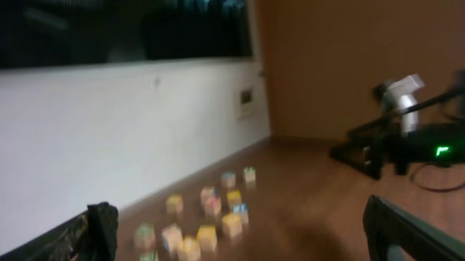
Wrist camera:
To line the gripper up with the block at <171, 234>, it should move 12.5 centimetres to the left and 33.0 centimetres down.
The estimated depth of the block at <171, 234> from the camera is 48.0 centimetres.
